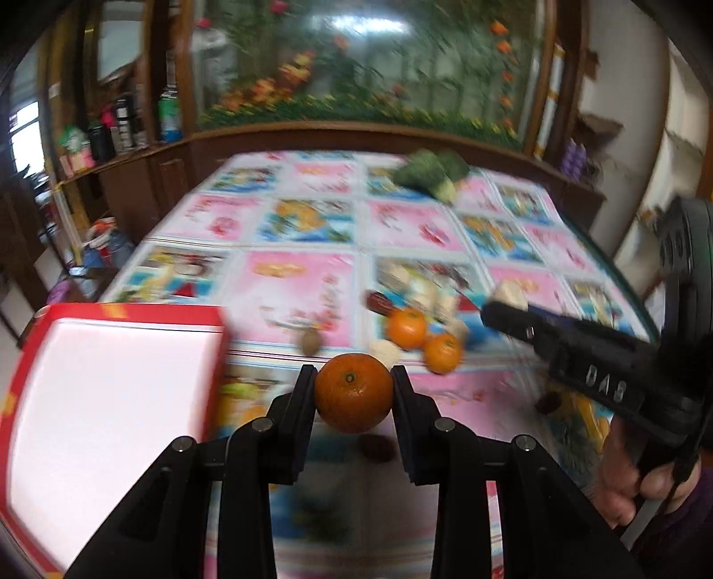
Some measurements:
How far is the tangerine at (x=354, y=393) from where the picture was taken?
~9.5 cm
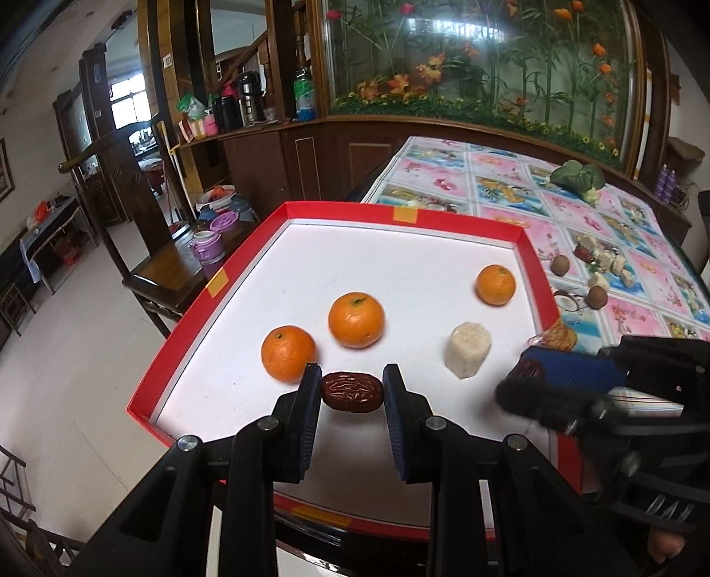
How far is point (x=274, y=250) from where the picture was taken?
~27.0 cm
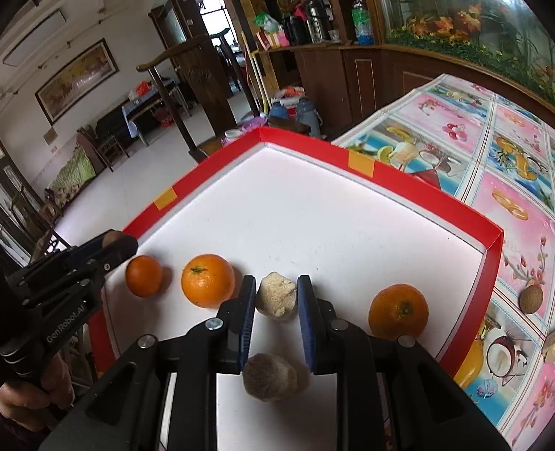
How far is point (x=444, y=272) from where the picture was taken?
~11.5 cm
